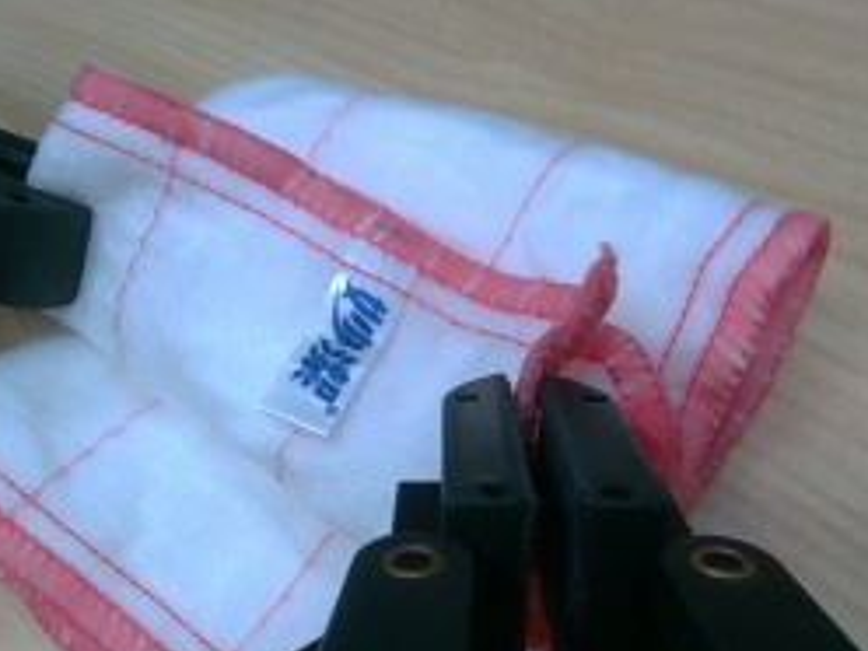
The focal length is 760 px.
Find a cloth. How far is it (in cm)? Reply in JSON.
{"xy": [351, 236], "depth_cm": 12.0}
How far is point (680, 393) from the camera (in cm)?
10.1
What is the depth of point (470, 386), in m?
0.099
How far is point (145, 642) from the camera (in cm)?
11.1
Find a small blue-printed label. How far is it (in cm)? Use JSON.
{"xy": [309, 390], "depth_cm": 11.1}
